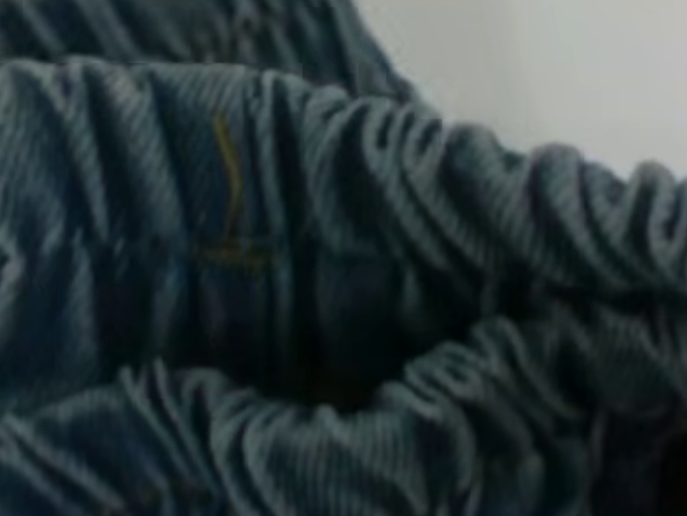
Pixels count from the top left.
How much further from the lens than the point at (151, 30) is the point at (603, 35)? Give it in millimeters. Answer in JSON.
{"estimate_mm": 113}
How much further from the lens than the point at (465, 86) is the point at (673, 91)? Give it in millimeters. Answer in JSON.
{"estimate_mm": 58}
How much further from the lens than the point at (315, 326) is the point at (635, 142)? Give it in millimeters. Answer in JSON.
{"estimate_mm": 139}
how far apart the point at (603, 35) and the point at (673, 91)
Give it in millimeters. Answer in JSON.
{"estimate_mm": 36}
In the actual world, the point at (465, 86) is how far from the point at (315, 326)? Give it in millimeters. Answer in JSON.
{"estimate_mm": 111}
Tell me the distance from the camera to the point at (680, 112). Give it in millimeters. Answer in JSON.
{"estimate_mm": 311}
